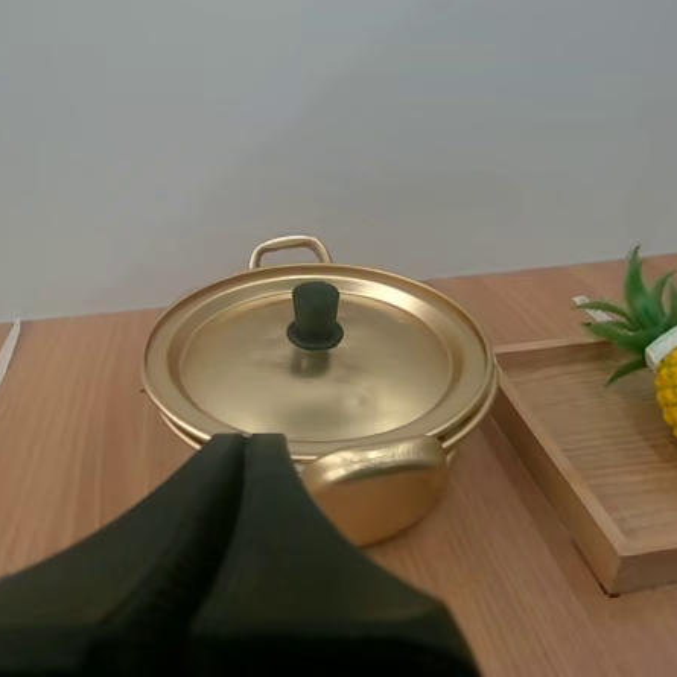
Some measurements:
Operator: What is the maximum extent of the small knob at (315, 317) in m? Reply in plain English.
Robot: It's about 0.033 metres long.
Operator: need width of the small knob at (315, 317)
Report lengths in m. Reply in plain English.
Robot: 0.020 metres, roughly.
